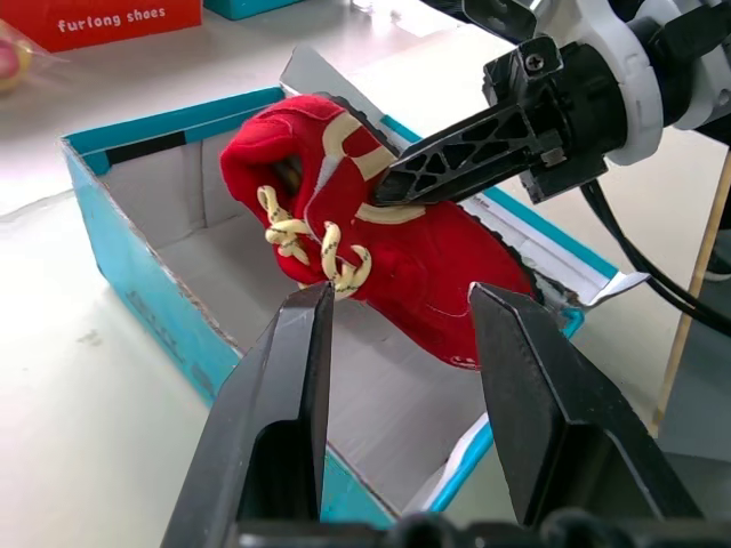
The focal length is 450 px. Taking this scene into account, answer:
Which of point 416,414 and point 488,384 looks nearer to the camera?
point 488,384

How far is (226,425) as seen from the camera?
62 mm

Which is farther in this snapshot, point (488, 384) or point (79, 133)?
point (79, 133)

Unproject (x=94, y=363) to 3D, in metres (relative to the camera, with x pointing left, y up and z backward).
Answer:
(0.123, -0.040, -0.202)

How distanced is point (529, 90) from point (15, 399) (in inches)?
9.36

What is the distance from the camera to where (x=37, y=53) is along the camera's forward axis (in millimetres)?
333

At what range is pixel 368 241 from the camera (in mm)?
170

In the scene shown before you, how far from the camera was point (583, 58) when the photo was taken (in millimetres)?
158

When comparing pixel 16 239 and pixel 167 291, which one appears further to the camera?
pixel 16 239

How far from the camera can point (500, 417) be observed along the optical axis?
81 millimetres

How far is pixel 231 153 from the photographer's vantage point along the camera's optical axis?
0.16 meters

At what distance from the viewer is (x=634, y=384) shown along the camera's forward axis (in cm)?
26.0

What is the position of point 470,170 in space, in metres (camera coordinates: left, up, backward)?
(-0.040, 0.041, -0.173)

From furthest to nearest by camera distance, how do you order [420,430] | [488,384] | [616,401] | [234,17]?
[234,17]
[420,430]
[488,384]
[616,401]

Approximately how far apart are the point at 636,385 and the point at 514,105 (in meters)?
0.19

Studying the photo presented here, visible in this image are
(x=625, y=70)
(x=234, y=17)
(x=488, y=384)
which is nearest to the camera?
(x=488, y=384)

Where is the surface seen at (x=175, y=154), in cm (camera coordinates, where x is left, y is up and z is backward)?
(8.9, 5.7, -20.9)

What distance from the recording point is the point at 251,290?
0.790 feet

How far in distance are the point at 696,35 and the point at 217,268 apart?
22.5 cm

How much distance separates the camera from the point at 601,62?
15.7cm

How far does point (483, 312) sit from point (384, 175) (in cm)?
9.4

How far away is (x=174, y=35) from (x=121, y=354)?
0.34 m

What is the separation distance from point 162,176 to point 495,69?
0.15 m
